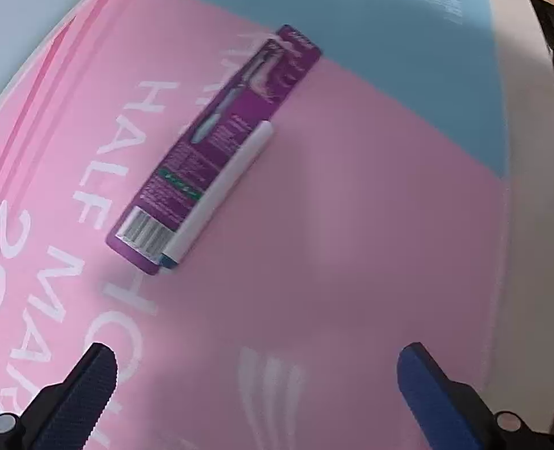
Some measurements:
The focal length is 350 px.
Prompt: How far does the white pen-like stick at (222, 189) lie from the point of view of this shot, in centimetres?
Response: approx. 23.0 cm

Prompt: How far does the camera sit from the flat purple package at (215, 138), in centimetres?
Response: approx. 23.0 cm

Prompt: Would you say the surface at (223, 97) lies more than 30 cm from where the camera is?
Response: nope

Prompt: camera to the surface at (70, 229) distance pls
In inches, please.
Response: approx. 9.5 in

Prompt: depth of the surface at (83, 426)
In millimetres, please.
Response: approx. 75 mm

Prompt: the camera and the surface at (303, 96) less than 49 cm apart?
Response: yep

